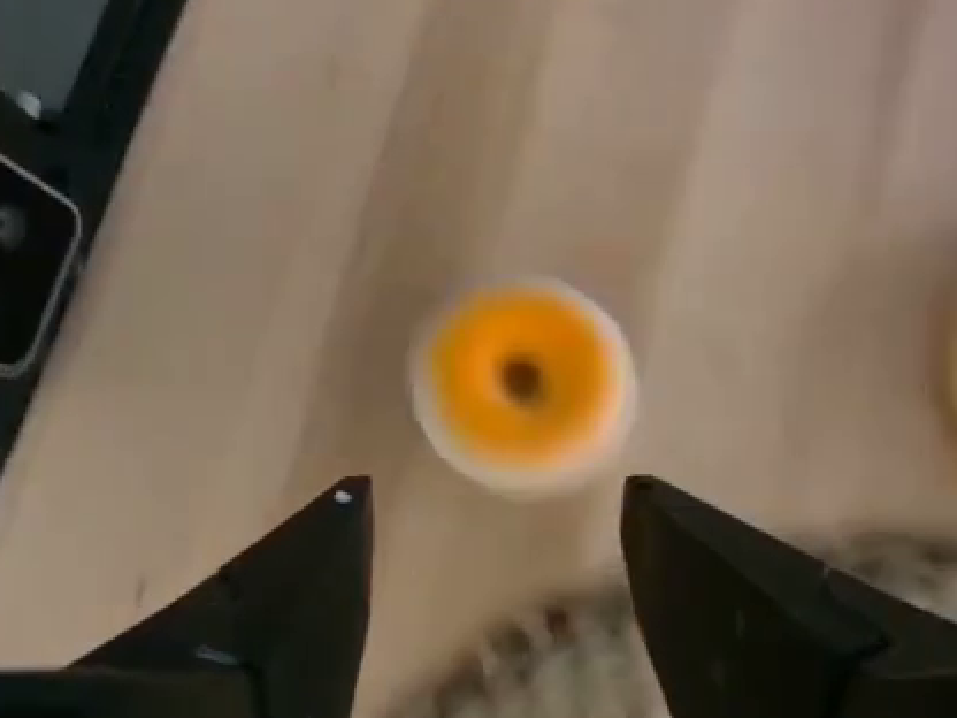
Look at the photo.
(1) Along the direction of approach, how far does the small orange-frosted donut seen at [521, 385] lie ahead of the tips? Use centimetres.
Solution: Roughly 5.3cm ahead of the tips.
